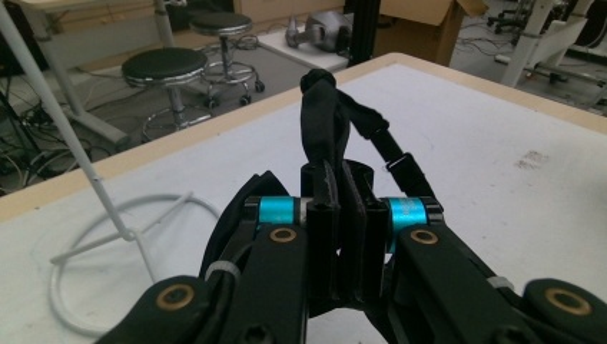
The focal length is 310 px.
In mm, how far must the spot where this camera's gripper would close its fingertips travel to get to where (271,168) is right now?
242

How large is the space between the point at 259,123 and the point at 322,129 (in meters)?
0.337

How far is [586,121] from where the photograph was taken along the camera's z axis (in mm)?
460

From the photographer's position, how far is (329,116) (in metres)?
0.098

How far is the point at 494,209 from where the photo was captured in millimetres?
308

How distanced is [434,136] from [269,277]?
0.399 m

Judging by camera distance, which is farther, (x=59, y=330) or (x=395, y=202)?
(x=59, y=330)

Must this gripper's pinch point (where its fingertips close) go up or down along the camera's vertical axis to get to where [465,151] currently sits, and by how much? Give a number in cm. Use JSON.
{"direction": "up", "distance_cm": 3.3}

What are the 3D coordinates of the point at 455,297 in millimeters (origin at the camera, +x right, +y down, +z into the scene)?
(26, 21, 52)

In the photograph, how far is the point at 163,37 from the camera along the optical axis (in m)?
1.728

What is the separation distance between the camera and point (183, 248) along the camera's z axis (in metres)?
0.265

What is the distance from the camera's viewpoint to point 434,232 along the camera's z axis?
0.232 ft

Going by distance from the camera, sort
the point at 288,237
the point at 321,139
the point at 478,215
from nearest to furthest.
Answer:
the point at 288,237, the point at 321,139, the point at 478,215

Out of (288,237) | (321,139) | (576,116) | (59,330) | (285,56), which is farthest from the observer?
(285,56)

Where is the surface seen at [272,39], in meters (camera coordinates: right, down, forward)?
(-0.267, -1.144, 2.676)

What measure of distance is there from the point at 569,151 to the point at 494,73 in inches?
93.34

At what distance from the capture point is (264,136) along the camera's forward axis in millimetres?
400

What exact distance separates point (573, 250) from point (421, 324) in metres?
0.297

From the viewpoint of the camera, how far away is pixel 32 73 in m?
0.152

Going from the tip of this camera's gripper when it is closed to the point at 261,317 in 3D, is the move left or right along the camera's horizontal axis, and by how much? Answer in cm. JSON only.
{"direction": "left", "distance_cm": 1.6}

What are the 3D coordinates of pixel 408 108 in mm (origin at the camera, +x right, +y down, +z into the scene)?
(158, -96, 466)

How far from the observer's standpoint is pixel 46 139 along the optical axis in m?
1.412

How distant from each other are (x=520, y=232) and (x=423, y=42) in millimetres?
1911

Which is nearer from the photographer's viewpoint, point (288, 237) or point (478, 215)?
point (288, 237)

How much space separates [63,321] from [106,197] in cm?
9.5

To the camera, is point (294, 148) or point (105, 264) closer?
point (105, 264)

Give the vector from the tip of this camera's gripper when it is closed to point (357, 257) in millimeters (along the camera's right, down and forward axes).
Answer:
(4, 15, -32)
